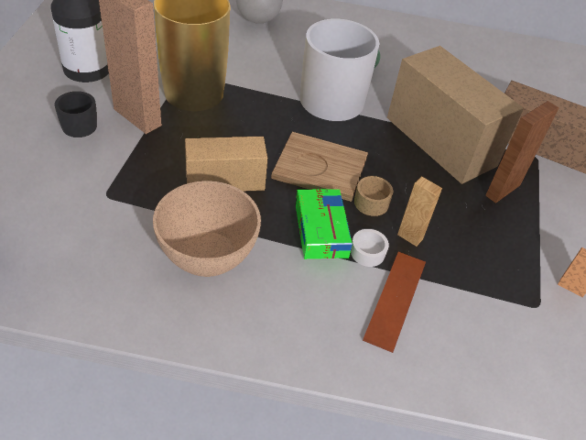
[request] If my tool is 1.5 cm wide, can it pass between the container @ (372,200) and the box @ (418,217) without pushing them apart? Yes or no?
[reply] yes
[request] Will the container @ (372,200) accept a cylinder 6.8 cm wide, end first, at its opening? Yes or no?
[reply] no
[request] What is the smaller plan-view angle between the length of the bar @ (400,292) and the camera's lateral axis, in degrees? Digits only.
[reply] 67
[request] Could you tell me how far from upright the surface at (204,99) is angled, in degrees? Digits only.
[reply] 5
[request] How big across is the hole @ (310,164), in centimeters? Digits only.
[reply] 3.8
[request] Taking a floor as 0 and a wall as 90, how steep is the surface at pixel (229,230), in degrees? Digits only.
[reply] 56
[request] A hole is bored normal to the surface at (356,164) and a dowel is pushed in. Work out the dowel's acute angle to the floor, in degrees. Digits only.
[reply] 89
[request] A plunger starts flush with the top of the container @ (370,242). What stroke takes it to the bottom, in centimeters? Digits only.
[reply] 1.3
